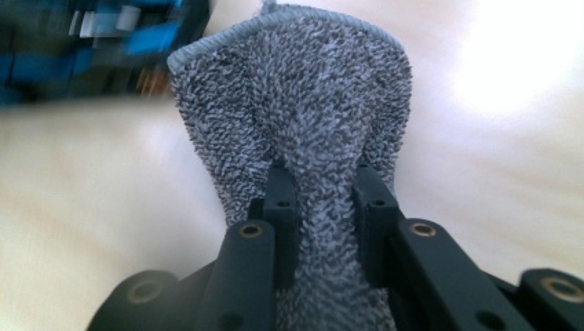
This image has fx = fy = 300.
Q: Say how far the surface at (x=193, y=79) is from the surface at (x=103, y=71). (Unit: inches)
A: 3.1in
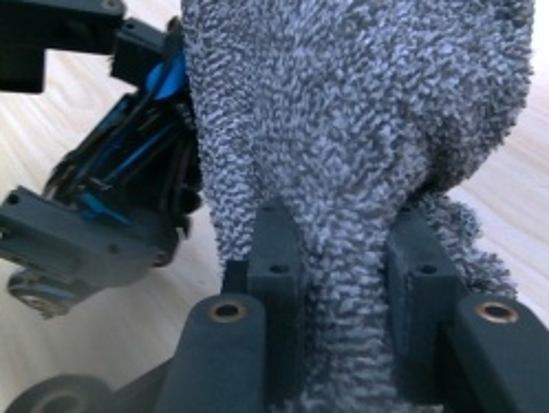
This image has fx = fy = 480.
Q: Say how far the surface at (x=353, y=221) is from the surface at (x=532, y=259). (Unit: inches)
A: 6.8in
